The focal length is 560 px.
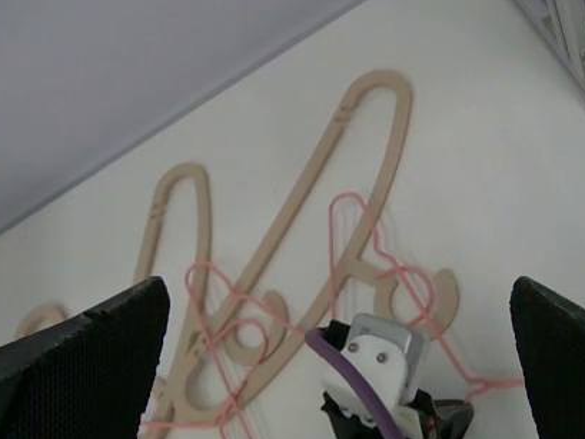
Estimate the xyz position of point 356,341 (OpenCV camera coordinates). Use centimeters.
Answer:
(3.6, 6.8, 31.2)

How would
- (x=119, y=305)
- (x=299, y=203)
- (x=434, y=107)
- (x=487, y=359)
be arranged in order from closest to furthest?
(x=119, y=305)
(x=487, y=359)
(x=434, y=107)
(x=299, y=203)

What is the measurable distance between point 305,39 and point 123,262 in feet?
1.22

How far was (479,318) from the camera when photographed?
0.46 meters

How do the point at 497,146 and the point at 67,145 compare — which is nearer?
the point at 497,146

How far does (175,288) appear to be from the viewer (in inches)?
26.46

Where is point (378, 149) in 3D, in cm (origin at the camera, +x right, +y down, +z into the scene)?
(9.2, -7.5, 59.0)

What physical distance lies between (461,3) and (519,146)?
208 mm

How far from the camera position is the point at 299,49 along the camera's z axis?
0.73m

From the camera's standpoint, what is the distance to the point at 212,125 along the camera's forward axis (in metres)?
0.76

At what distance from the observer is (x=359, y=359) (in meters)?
0.31

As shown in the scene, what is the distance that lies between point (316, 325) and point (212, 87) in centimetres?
41.6

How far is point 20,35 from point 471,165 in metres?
0.55

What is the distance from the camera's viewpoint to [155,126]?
0.85 meters

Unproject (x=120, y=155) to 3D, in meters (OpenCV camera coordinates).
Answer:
(-0.252, -0.096, 0.859)

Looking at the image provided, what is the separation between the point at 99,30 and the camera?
0.71 m

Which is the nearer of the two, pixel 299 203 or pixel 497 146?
pixel 497 146

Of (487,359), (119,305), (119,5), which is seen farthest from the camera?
(119,5)

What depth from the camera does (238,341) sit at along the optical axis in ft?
1.92

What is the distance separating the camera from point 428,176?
1.776 feet

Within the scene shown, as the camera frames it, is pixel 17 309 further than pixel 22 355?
Yes

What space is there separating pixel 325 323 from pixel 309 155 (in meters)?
0.20

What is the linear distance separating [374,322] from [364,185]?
28.3 cm
